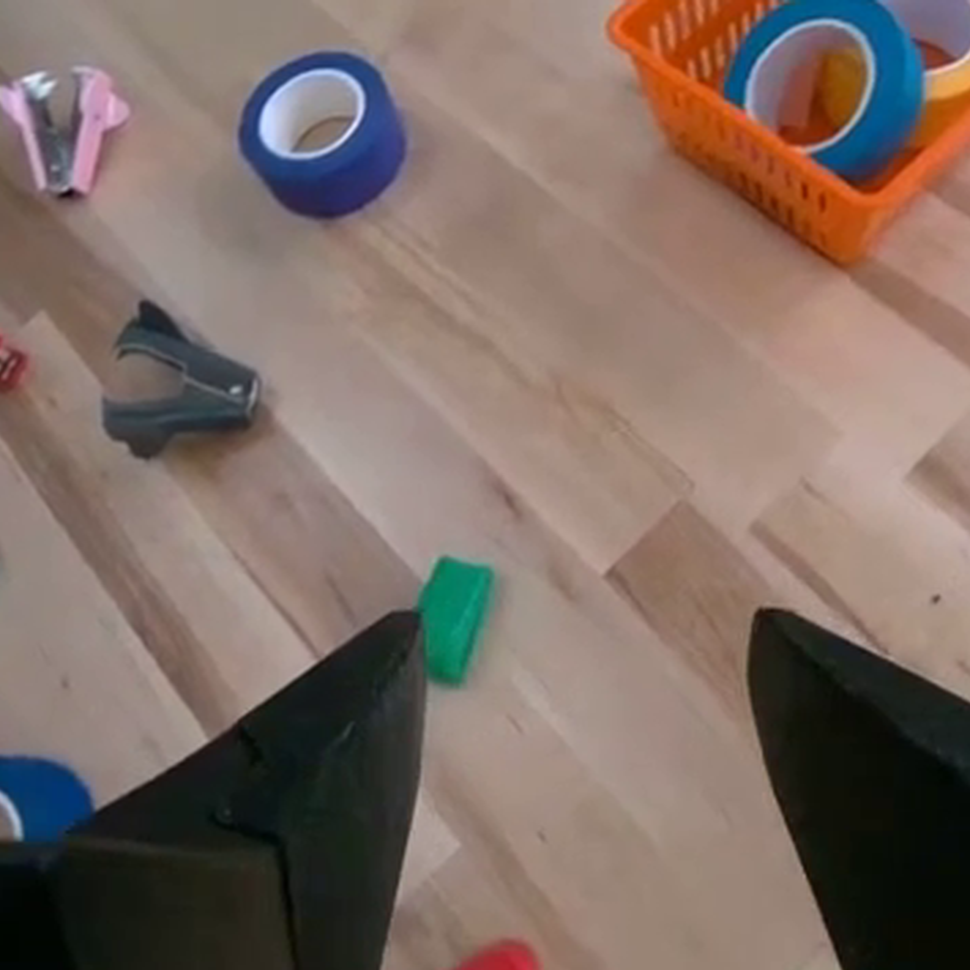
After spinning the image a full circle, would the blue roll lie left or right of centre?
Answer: Right.
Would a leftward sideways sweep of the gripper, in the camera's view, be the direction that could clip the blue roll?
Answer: No.
